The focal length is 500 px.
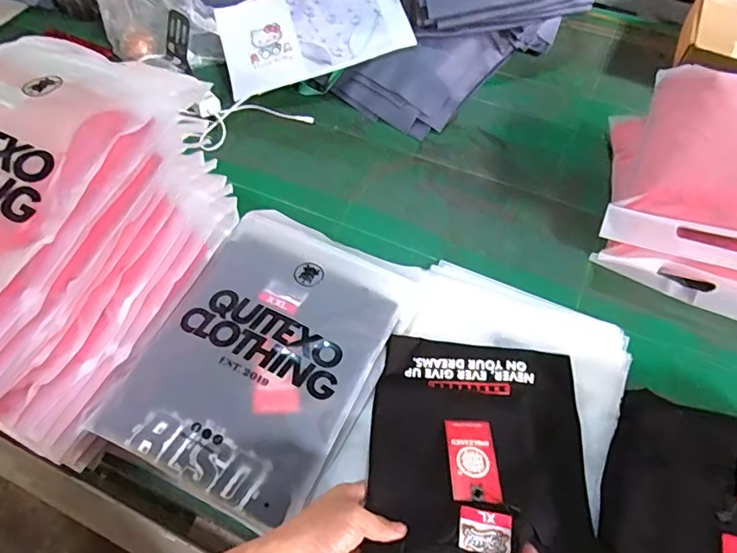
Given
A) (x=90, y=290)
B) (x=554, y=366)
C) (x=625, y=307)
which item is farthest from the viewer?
(x=625, y=307)

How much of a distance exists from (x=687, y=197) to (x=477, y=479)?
443 mm

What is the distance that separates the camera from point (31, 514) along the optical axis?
1385 mm

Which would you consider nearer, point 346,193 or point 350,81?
point 346,193

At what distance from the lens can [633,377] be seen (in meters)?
0.64

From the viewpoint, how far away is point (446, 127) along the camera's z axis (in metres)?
0.88

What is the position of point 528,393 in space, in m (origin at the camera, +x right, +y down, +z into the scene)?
(0.183, 0.135, 0.580)

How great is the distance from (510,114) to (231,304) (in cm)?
60.5

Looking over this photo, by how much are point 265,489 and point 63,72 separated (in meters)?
0.46

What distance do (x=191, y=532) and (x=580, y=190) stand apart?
0.70m

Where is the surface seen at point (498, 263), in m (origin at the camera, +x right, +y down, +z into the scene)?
(0.187, -0.018, 0.724)

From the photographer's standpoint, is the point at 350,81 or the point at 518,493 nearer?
the point at 518,493

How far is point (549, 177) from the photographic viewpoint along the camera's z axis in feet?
2.62

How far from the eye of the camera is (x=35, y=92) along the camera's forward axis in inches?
18.59

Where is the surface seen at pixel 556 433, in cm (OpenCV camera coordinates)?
(20.5, 17.1, 55.2)

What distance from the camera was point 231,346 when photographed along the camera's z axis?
555 millimetres

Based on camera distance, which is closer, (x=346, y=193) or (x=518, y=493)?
(x=518, y=493)

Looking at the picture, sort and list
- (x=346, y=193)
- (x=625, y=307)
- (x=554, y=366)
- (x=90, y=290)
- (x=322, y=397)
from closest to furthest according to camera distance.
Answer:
(x=90, y=290), (x=322, y=397), (x=554, y=366), (x=625, y=307), (x=346, y=193)

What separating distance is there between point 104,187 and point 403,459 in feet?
1.30

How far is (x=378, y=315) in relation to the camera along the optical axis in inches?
23.73

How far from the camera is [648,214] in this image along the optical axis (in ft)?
2.13

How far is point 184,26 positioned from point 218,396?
2.231ft

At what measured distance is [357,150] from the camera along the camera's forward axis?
848mm
